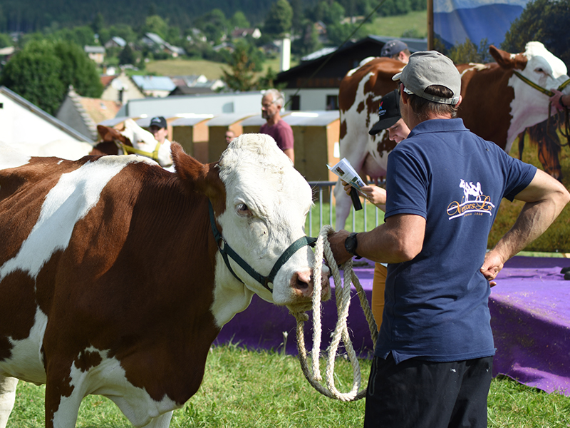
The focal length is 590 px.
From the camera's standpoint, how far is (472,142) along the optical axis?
2.14 meters

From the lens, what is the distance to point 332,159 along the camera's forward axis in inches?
658

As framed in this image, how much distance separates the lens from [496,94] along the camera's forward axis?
17.8ft

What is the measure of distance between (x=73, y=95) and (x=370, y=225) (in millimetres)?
56662

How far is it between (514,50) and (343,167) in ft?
15.8

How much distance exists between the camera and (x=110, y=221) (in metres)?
2.65

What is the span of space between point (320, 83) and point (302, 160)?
29844 millimetres

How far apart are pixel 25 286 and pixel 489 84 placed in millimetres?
4456

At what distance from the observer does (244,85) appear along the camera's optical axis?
169ft

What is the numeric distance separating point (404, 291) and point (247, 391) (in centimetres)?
258

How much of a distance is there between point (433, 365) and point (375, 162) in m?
4.43

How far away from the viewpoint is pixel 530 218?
2320 millimetres

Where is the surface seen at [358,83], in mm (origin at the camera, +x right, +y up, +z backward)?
(803, 1415, -6358)

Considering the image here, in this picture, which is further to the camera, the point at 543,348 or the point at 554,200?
the point at 543,348

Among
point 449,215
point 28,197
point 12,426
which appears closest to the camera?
point 449,215

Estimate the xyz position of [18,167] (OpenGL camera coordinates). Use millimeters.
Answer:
(-1488, 257, -3290)

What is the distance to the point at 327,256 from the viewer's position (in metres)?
2.29

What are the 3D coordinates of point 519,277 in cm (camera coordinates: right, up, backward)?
(209, -57, -519)

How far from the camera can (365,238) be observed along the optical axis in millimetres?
2108

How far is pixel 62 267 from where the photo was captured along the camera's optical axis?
103 inches

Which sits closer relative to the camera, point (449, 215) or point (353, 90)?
point (449, 215)

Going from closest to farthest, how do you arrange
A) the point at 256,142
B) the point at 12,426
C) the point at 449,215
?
the point at 449,215 < the point at 256,142 < the point at 12,426

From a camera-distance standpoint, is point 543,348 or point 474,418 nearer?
point 474,418
